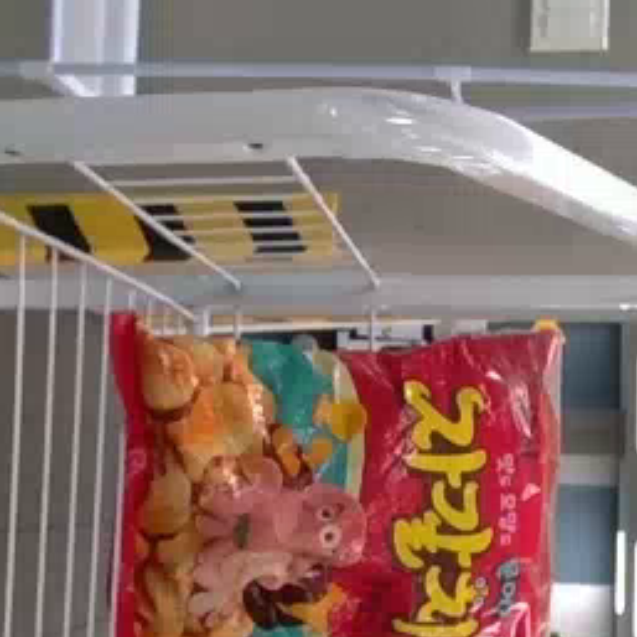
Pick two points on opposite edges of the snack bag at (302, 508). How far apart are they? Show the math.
Real size ≈ 20.8 cm
Opposite edges: (125, 508), (551, 508)
Size in the image = 551 - 125 = 426 px
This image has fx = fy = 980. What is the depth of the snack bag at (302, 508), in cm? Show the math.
Depth = focal length × real size / size in the image = 980 × 20.8 / 426 = 47.8 cm
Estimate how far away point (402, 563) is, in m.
0.443
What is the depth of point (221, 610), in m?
0.442
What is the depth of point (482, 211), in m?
1.559
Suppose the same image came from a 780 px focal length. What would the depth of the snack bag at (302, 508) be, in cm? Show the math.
Depth = focal length × real size / size in the image = 780 × 20.8 / 426 = 38.1 cm
